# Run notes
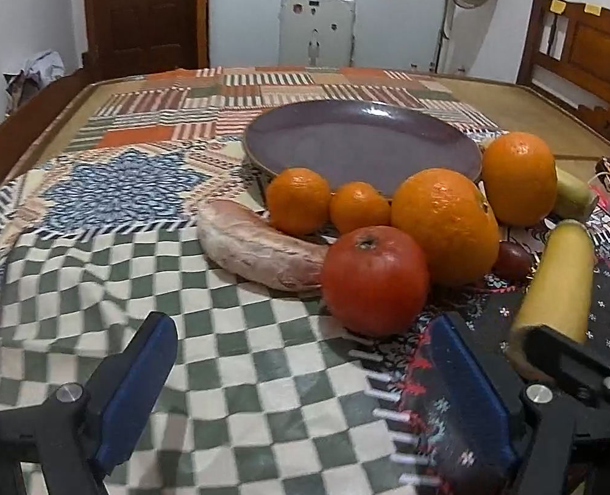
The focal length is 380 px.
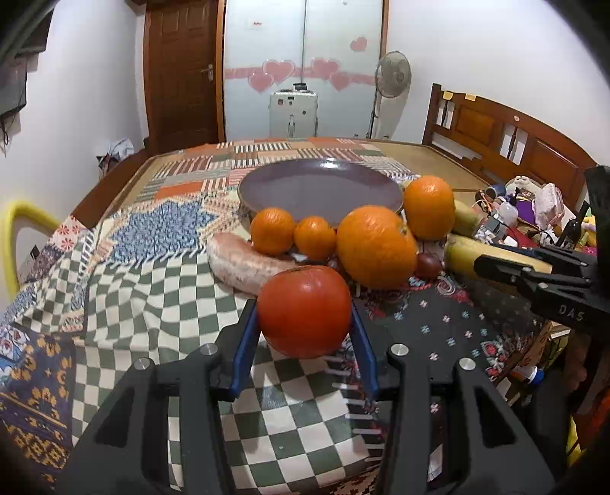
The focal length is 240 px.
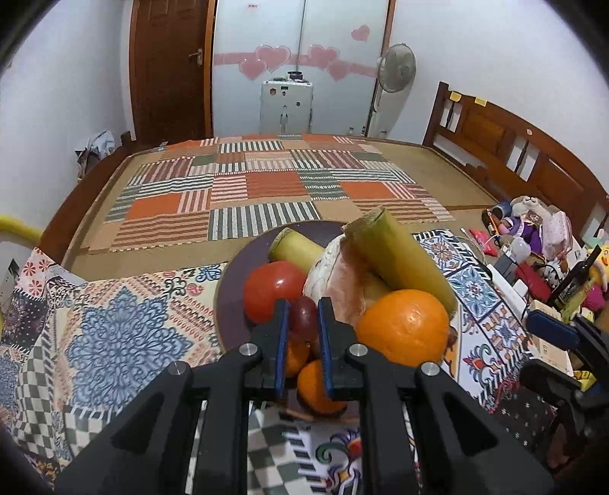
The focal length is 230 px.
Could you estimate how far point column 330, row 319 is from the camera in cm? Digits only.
9.9
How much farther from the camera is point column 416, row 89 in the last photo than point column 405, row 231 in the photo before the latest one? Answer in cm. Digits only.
123.1
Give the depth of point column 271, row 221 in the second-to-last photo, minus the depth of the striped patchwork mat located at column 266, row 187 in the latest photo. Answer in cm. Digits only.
-53.2
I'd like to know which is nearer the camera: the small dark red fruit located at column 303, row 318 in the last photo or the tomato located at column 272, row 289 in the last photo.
small dark red fruit
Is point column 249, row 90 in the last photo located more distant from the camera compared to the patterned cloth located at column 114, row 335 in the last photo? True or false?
true
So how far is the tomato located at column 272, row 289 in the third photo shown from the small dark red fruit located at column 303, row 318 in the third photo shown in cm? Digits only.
4.1
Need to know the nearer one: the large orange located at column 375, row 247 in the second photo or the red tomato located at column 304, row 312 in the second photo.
red tomato
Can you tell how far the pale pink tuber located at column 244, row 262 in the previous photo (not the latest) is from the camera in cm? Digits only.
15.9
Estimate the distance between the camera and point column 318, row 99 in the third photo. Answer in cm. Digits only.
174.1
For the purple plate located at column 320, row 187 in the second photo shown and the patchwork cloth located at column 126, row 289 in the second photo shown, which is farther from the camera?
purple plate
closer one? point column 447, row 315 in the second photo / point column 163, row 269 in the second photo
point column 447, row 315 in the second photo
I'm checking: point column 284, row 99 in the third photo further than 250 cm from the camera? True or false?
false
